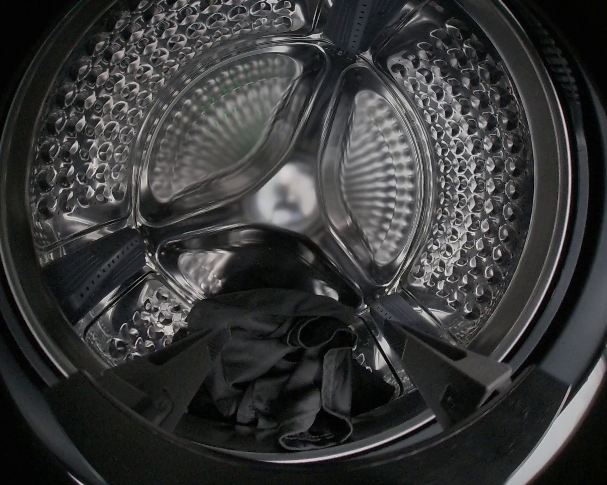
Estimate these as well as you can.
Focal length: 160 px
Ranking the dark clothes seen at (278, 379) and the surface at (197, 277) by distance from the camera, which comes out farther?
surface at (197, 277)
Which of these is closer to the viewer: the surface at (305, 363) or the surface at (186, 289)?
surface at (305, 363)
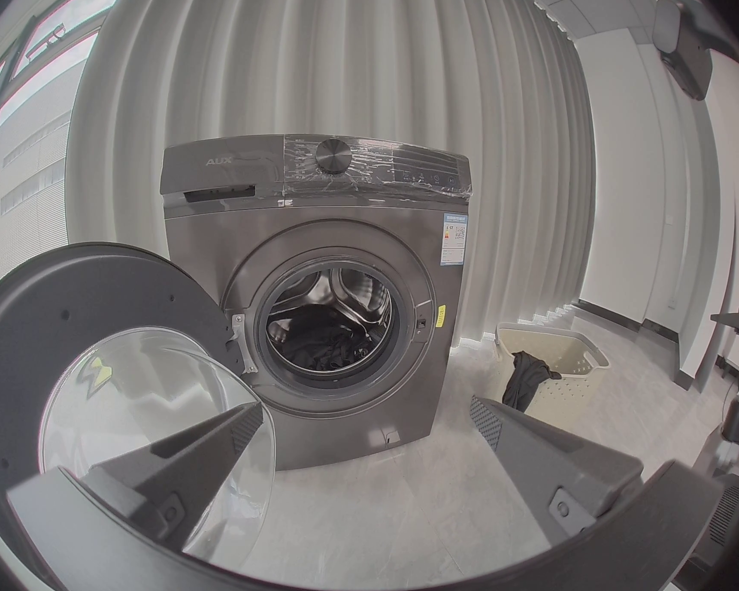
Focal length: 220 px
Ranking the surface at (285, 280) and the surface at (290, 168) by distance from the camera, which comes out farther?
surface at (285, 280)
Which of these is closer to the viewer: the surface at (256, 322) or the surface at (422, 119)?
surface at (256, 322)
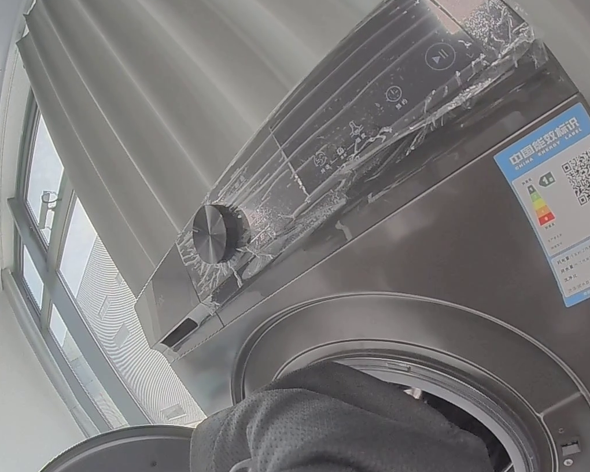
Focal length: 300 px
Ranking the surface at (6, 252) and the surface at (67, 156) by distance from the camera, which comes out farther?
surface at (6, 252)
Which of these is closer to the viewer: the surface at (284, 271) or the surface at (473, 251)?
surface at (473, 251)
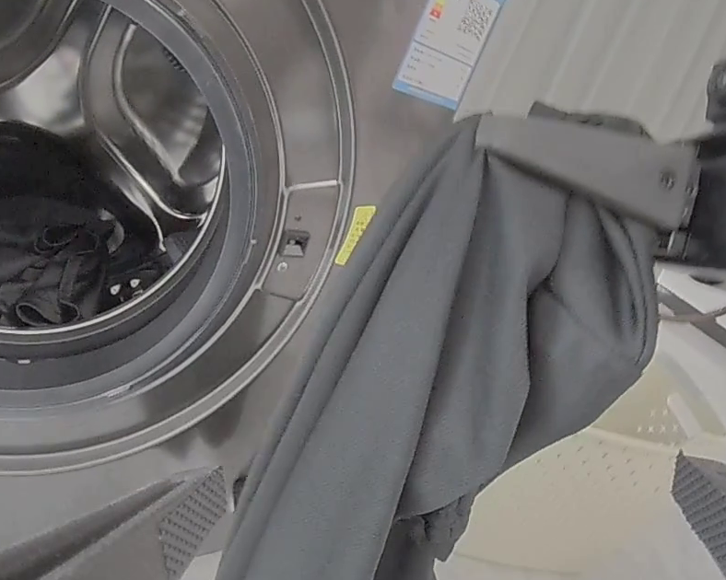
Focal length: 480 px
Ranking the surface at (632, 85) and the surface at (291, 236) by distance from the camera, which comes out farther?
surface at (632, 85)
Which of these is closer to the viewer: the surface at (46, 258) or the surface at (720, 340)?
surface at (46, 258)
